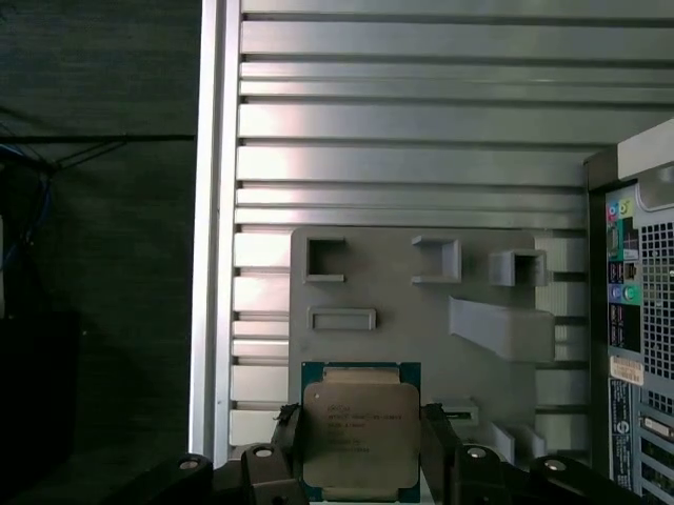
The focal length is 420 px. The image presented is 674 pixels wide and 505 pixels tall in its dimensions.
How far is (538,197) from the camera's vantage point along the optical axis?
0.380 m

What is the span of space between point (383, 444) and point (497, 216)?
0.929 ft

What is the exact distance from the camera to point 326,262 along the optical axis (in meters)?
0.372

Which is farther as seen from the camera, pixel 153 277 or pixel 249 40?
pixel 153 277

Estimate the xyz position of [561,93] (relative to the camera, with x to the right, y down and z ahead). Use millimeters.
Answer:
(210, -152, 384)

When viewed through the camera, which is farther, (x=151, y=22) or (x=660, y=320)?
(x=151, y=22)

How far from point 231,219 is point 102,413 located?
110.4cm

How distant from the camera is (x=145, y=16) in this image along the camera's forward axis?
126.2 centimetres

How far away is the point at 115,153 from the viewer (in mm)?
1233

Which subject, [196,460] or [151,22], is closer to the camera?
[196,460]

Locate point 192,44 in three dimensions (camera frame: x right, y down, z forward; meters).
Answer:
(-0.432, -0.643, 1.255)

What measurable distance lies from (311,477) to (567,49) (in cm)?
42.5

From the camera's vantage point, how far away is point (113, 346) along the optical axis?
1195 millimetres

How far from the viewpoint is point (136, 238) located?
121.6cm

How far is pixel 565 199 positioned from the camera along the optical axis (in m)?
0.380

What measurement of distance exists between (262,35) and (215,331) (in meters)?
0.280

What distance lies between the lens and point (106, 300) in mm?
1203
